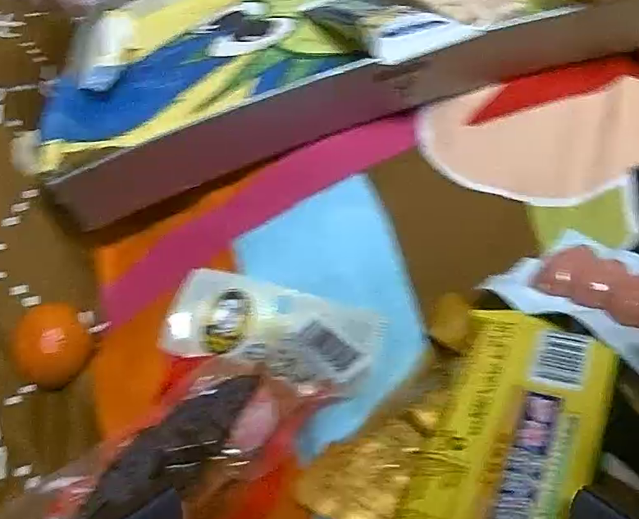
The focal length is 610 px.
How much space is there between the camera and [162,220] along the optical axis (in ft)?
0.989

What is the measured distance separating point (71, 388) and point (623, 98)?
0.289m

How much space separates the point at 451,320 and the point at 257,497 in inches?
3.87

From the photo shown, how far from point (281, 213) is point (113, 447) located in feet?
0.391

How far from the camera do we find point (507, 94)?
0.275 meters

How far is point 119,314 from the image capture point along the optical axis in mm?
271

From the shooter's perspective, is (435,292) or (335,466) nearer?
(335,466)

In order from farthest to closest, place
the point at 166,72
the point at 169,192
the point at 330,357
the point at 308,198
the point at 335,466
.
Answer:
the point at 166,72, the point at 169,192, the point at 308,198, the point at 330,357, the point at 335,466

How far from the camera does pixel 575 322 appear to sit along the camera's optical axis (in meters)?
0.195

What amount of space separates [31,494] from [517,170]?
9.45 inches

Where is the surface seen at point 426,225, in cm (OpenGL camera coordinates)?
(4.3, 1.4, -24.5)

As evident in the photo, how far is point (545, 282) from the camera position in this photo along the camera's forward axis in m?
0.214

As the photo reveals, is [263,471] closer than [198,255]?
Yes

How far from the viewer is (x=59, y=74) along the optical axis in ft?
1.261

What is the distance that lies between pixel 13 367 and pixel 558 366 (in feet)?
0.740

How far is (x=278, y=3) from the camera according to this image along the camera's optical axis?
40.0 centimetres

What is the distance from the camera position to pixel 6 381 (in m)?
0.242

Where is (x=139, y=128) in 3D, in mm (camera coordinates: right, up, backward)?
(-103, 76, -332)

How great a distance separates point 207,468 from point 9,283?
15.7cm

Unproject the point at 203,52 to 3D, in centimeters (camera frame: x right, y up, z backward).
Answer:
(-7.7, 13.6, -37.8)

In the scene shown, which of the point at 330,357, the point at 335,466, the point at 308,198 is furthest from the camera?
the point at 308,198

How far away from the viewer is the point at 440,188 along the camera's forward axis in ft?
0.835

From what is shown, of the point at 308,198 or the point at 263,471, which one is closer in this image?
the point at 263,471
